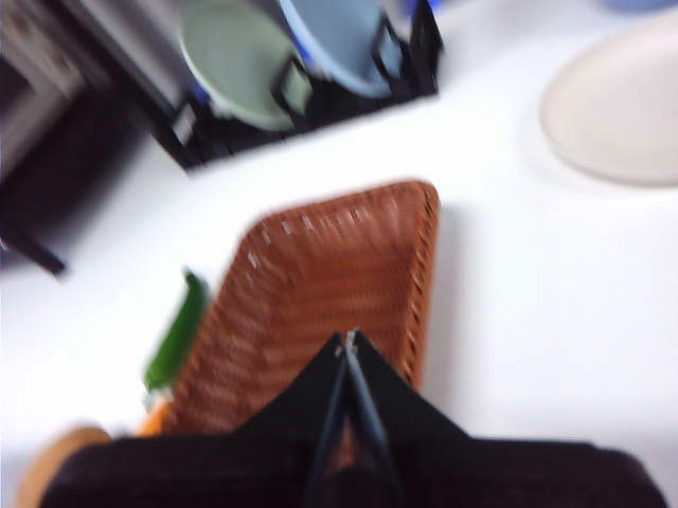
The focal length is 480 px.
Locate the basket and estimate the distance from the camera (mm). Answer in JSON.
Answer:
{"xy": [319, 287], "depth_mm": 455}

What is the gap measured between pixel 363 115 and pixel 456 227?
0.827ft

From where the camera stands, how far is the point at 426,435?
0.261 feet

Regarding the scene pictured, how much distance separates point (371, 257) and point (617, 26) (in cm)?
35.9

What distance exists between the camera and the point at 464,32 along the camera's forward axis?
639 mm

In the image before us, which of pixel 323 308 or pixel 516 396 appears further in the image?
pixel 323 308

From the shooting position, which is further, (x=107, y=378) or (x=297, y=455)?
(x=107, y=378)

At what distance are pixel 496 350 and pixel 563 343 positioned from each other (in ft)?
0.144

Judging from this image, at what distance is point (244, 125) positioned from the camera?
0.732m

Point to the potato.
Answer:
[48, 460]

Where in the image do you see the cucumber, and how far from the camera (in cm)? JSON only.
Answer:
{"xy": [177, 333], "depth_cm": 47.4}

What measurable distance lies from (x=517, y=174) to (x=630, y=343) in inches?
7.41

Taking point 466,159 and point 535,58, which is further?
point 535,58

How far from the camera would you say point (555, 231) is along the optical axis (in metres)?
0.382

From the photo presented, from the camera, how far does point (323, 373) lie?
0.103m

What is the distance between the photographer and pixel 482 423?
0.315m

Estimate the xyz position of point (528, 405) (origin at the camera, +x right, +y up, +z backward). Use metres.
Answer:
(0.116, -0.099, -0.309)

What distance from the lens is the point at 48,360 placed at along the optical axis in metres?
0.601

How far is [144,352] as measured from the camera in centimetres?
52.1

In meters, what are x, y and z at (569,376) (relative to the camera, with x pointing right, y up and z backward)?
(0.143, -0.080, -0.309)
